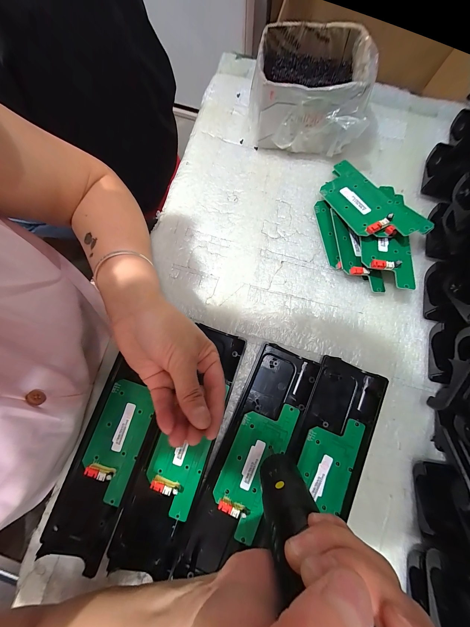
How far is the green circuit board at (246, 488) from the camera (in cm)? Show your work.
Edges: (286, 404), (235, 541)
True size: about 15.5 cm
Size in pixels = sqrt((286 - 235)^2 + (541 - 404)^2) = 146 px
Focal length: about 220 px
Depth = focal length * true size / size in pixels = 220 * 15.5 / 146 = 23.4 cm
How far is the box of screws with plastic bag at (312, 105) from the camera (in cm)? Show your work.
Edges: (311, 22), (311, 153)
True size: about 16.6 cm
Size in pixels = 153 - 22 = 131 px
Depth = focal length * true size / size in pixels = 220 * 16.6 / 131 = 27.9 cm
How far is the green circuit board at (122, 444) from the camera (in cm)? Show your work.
Edges: (145, 386), (102, 501)
True size: about 13.0 cm
Size in pixels = sqrt((145 - 102)^2 + (501 - 386)^2) = 123 px
Depth = focal length * true size / size in pixels = 220 * 13.0 / 123 = 23.3 cm
